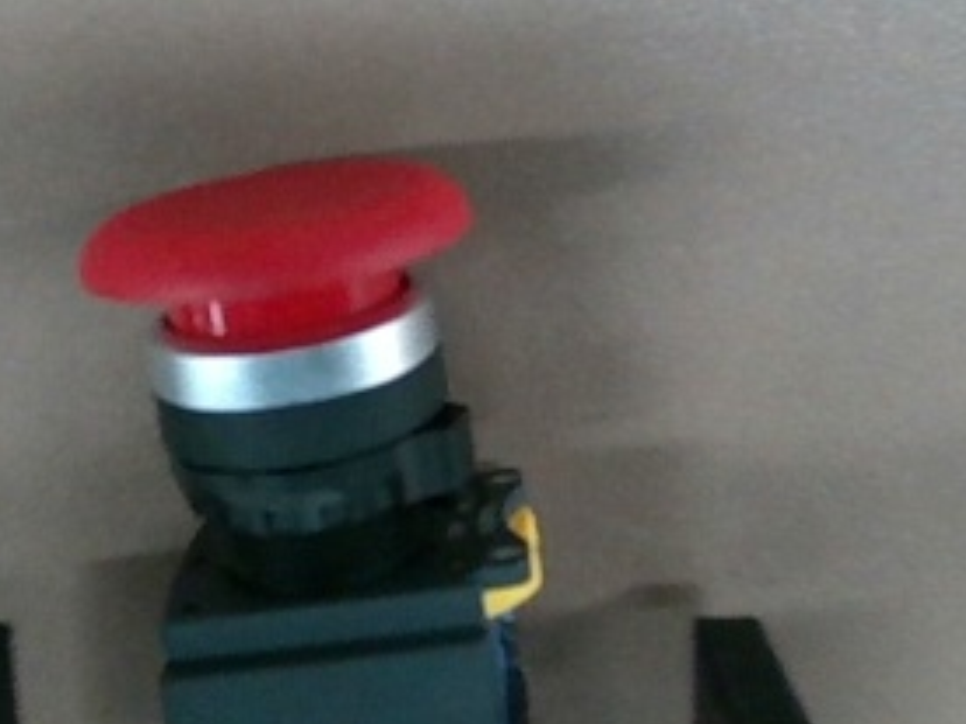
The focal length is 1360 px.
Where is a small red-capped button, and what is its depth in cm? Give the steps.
Pixel: (267, 260)
Opposite edges: (103, 296), (469, 217)
Span in pixels = sqrt((469 - 103)^2 + (296 - 217)^2) = 374 px
Real span ≈ 3.7 cm
Depth = focal length * real span / span in pixels = 1360 * 3.7 / 374 = 13.5 cm
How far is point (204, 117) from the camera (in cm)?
15.5
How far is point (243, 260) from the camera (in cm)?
13.0
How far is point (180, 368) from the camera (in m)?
0.133
